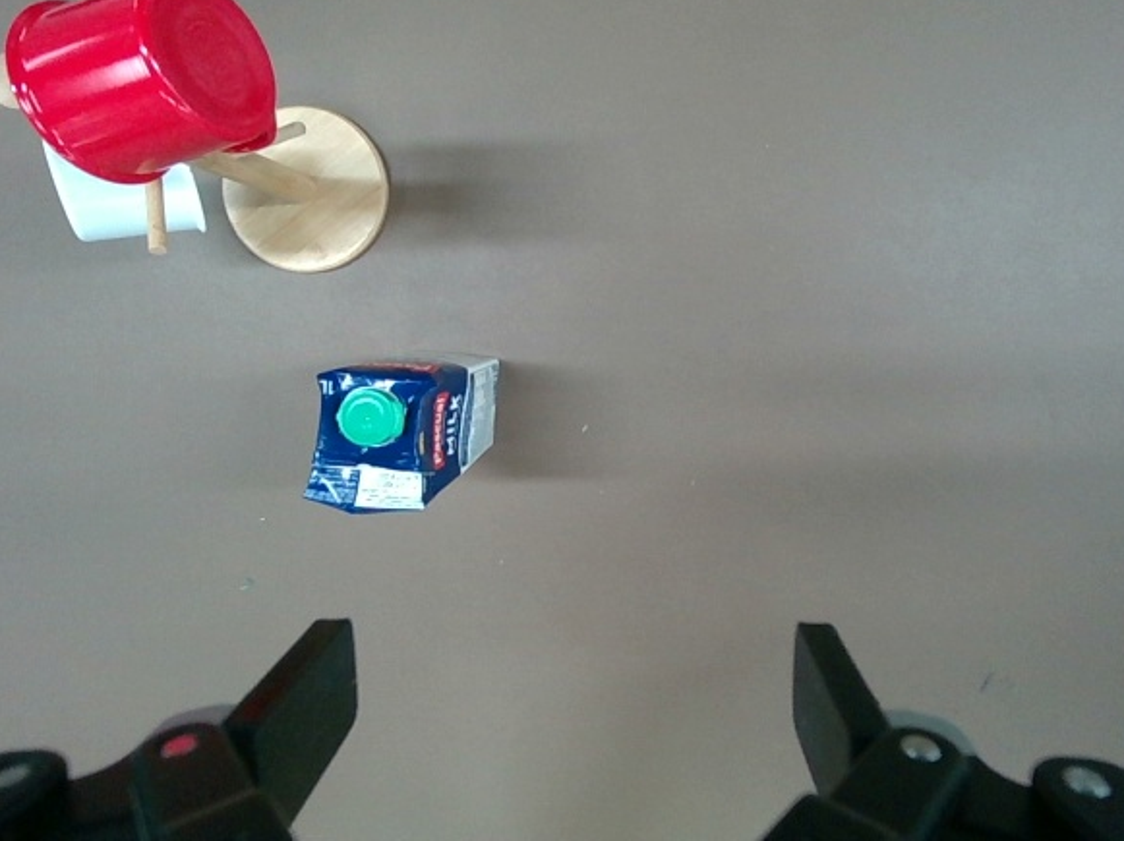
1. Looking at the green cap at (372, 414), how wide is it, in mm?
36 mm
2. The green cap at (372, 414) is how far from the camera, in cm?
40 cm
